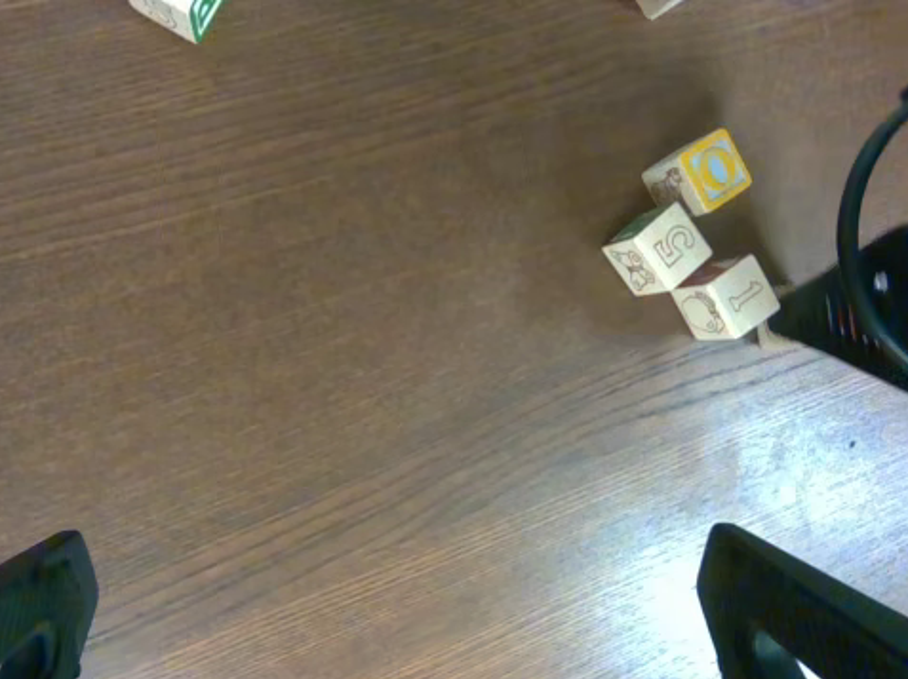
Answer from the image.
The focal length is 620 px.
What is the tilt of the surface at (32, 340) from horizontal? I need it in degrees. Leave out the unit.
0

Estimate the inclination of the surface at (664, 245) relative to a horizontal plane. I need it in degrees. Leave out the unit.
0

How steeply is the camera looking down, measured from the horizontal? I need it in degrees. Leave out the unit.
74

